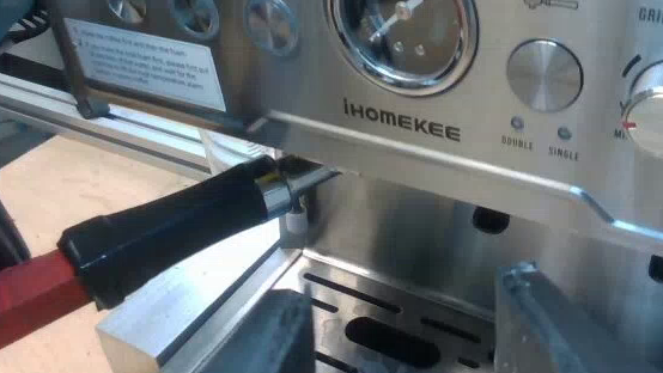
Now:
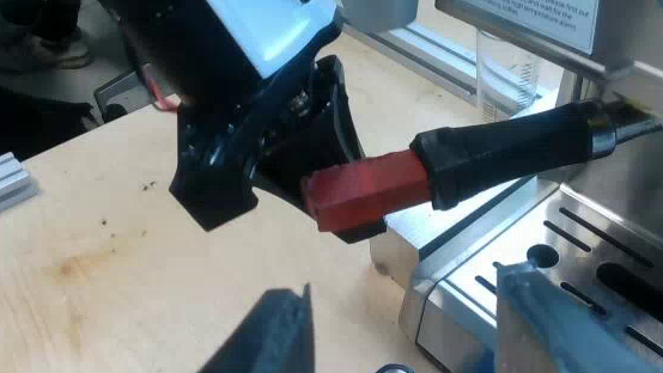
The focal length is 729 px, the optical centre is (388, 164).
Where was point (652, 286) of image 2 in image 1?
[401, 330]
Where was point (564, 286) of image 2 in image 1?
[314, 356]
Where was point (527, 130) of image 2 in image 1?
[192, 204]
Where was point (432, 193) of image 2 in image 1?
[88, 293]
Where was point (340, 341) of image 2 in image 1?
out of view
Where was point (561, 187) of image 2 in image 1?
[305, 252]
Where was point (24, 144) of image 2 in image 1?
out of view
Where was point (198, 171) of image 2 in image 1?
out of view
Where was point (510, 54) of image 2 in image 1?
hidden
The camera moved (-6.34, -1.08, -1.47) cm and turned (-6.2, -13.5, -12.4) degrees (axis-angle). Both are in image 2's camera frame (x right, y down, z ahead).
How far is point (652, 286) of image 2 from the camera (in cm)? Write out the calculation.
In image 1: (401, 330)
Lens distortion: small
With the camera's turn undone = (401, 330) rotated by (6.2, 13.5, 12.4) degrees = (545, 270)
Parallax in x = 545 - 652 = -107 px
Pixels from centre = 545 - 388 = 157 px
Depth = (focal length * move right - pixels from centre * move ahead) / parallax = (729 * (-6.34) - 157 * (-1.47)) / (-107) = (-4621.86 - (-230.79)) / (-107) = -4391.07 / (-107) = 41.0 cm
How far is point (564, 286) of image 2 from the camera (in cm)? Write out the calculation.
In image 1: (314, 356)
Lens distortion: small
With the camera's turn undone = (314, 356) rotated by (6.2, 13.5, 12.4) degrees = (455, 272)
Parallax in x = 455 - 564 = -109 px
Pixels from centre = 455 - 388 = 67 px
Depth = (focal length * move right - pixels from centre * move ahead) / parallax = (729 * (-6.34) - 67 * (-1.47)) / (-109) = (-4621.86 - (-98.49)) / (-109) = -4523.37 / (-109) = 41.5 cm
